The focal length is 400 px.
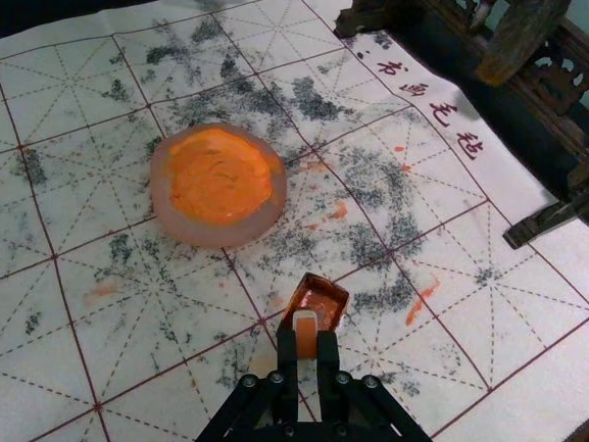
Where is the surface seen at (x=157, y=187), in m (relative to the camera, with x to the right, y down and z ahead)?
(-0.093, -0.023, 0.270)

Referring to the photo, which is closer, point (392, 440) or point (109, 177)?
point (392, 440)

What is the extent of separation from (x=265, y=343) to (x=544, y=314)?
0.595ft

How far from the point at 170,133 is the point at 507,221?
0.869 ft

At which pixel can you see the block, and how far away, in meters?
[306, 342], 0.157 meters

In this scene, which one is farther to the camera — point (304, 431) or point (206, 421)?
point (206, 421)

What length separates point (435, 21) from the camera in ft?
1.364

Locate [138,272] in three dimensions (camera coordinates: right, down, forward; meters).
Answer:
(-0.099, 0.032, 0.252)

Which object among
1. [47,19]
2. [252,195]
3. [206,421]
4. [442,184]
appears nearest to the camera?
[206,421]

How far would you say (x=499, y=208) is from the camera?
0.304 metres

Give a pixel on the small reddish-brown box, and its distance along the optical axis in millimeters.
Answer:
(323, 296), 187 millimeters

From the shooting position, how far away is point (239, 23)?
1.274 ft

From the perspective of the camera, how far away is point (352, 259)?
10.64 inches

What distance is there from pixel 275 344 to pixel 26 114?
0.261m

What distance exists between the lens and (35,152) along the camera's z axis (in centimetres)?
29.0

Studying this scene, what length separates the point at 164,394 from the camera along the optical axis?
0.218m

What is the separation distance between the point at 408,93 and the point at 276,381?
29.6cm

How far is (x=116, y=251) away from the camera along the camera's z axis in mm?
258

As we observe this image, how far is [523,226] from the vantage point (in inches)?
10.92
